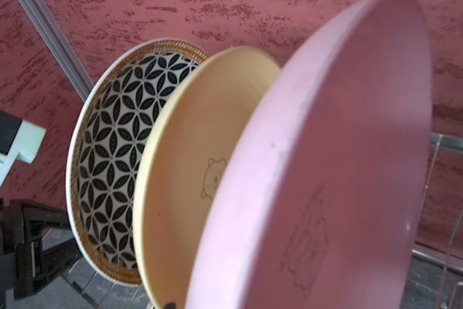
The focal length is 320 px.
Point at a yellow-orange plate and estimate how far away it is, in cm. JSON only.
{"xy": [198, 160], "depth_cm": 24.3}
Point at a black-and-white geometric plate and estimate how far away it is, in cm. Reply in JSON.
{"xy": [119, 145], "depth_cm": 27.6}
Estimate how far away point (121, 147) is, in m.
0.277
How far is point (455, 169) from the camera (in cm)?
39.4
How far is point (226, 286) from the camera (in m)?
0.063
